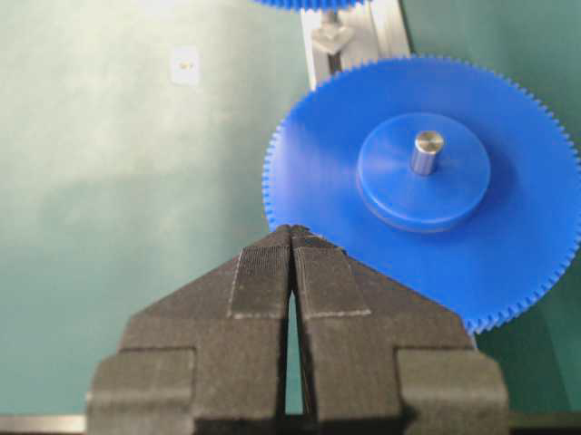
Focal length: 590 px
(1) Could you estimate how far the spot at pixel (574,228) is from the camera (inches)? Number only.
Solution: 10.1
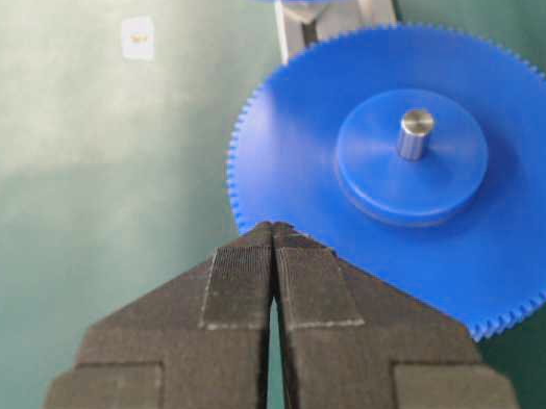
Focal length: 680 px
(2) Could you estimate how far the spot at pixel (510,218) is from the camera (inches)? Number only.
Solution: 10.2
